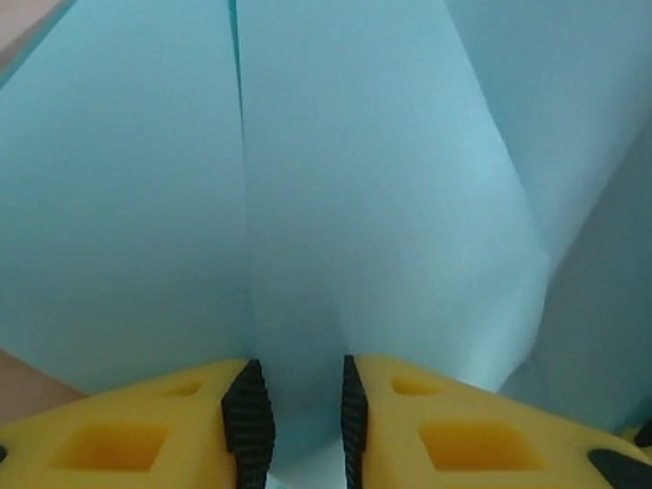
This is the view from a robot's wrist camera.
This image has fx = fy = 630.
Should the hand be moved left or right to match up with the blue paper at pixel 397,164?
The blue paper at pixel 397,164 is positioned to the gripper's right.
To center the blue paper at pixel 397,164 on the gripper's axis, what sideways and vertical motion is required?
The sideways and vertical offset from the gripper's axis to the blue paper at pixel 397,164 is 1.5 centimetres right and 2.9 centimetres up.
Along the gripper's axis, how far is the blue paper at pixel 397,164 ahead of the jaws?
The blue paper at pixel 397,164 lies ahead of the gripper tips, along the gripper axis, by 1.5 centimetres.
